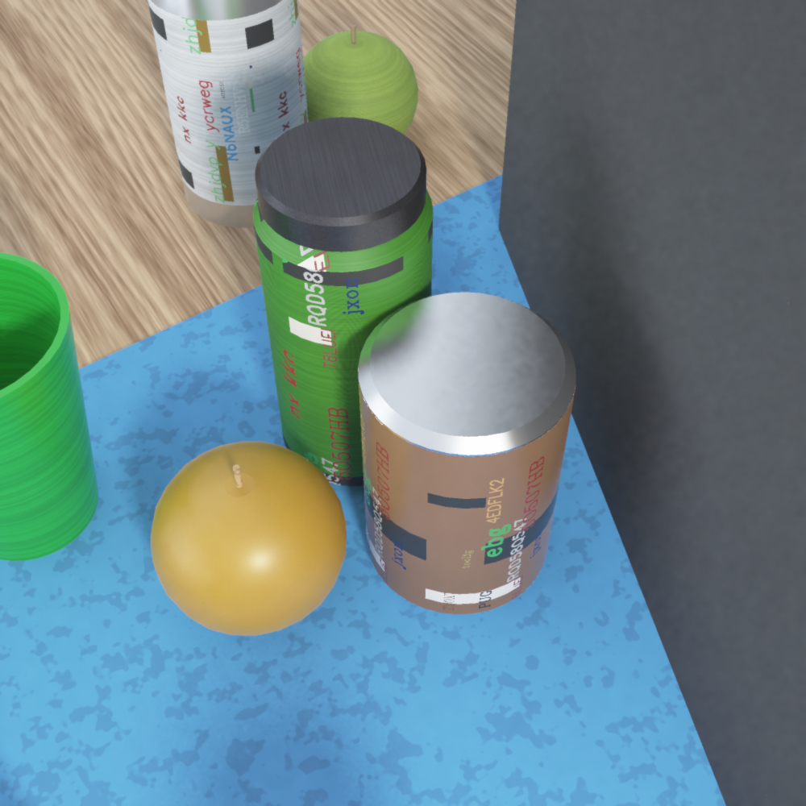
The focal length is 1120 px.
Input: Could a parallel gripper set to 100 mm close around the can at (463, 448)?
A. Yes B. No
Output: A
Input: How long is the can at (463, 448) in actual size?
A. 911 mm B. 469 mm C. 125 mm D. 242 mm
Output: C
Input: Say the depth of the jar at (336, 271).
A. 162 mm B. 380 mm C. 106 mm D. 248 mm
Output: B
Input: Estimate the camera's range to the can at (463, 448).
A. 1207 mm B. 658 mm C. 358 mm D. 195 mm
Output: C
